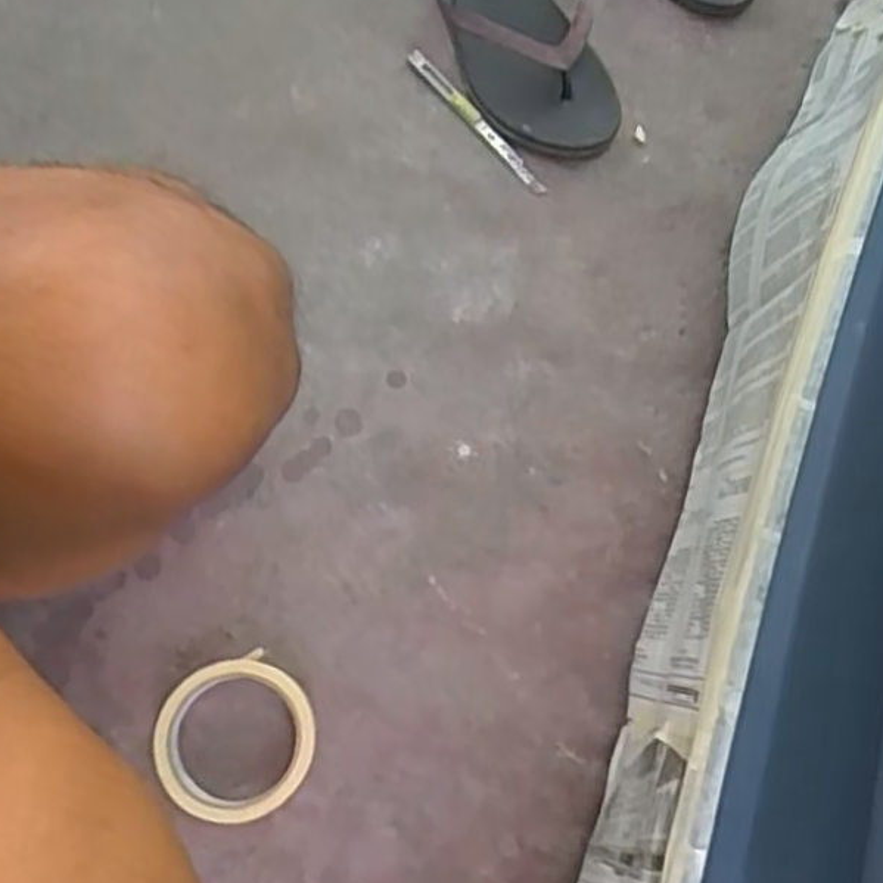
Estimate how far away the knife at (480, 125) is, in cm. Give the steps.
Opposite edges: (409, 53), (545, 193)
Actual size parallel to the image plane ≈ 14.9 cm
Size in pixels = √((545 - 409)² + (193 - 53)²) = 195 px
Focal length ≈ 1000 px
Distance = focal length × actual size / size in pixels = 1000 × 14.9 / 195 = 76.4 cm
